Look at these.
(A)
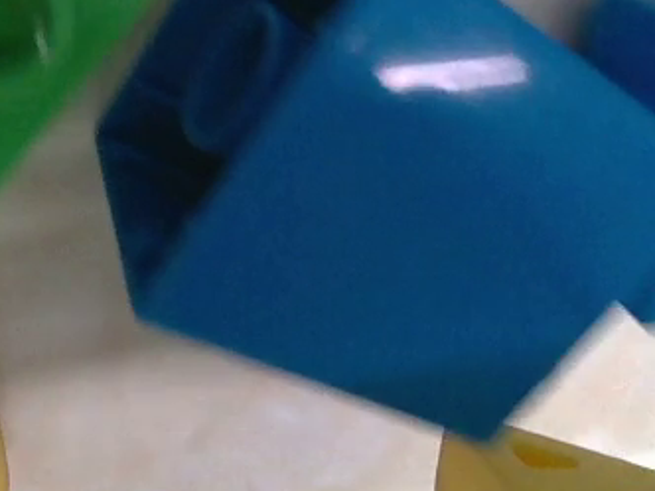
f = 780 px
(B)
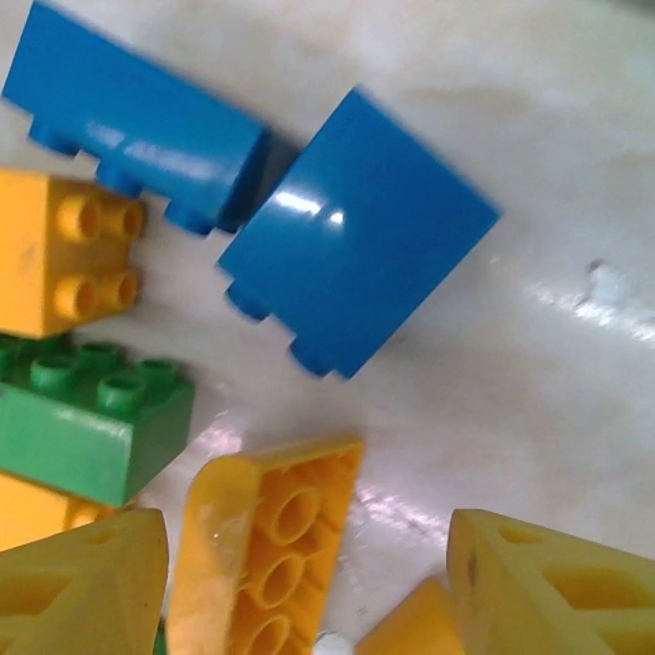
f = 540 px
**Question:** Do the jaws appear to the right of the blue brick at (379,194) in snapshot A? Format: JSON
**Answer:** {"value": false}

